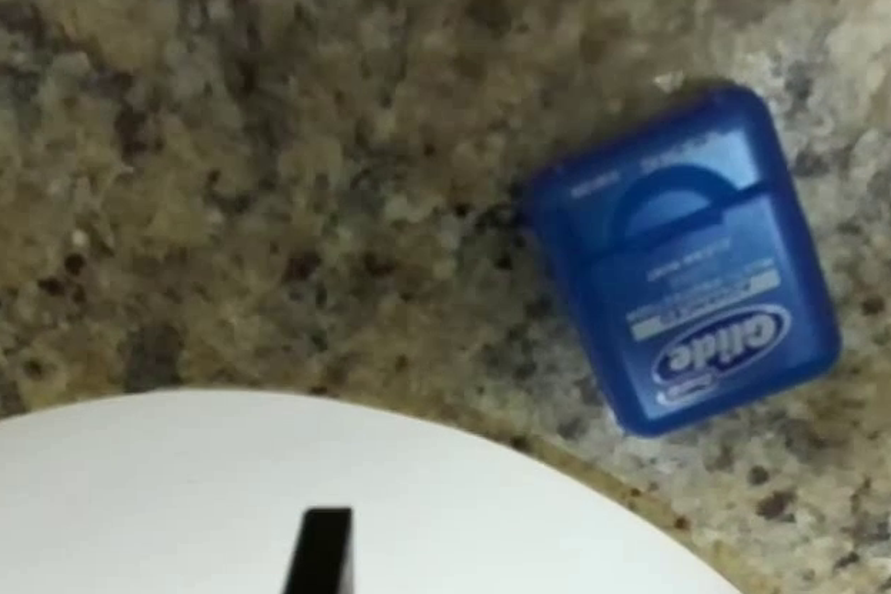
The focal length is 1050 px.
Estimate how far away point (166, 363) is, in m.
0.20
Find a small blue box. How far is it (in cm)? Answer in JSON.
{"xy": [666, 213], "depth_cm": 16.6}
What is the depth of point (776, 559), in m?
0.21
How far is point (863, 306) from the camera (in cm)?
18.5
